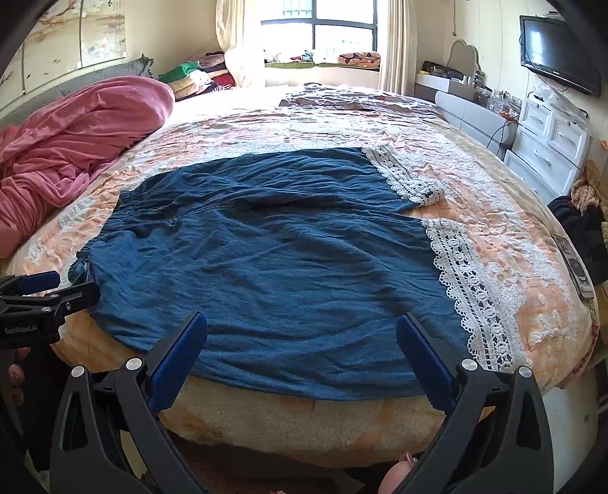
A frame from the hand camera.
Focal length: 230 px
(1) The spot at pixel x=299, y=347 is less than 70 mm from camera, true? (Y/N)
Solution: N
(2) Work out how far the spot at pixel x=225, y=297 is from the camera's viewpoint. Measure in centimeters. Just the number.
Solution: 18.8
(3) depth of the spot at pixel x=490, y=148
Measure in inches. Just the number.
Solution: 41.3
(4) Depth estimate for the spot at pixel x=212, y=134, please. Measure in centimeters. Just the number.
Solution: 60.1
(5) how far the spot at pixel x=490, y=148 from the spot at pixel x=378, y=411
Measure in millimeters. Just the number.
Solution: 1693
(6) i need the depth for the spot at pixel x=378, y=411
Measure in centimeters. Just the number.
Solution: 13.3
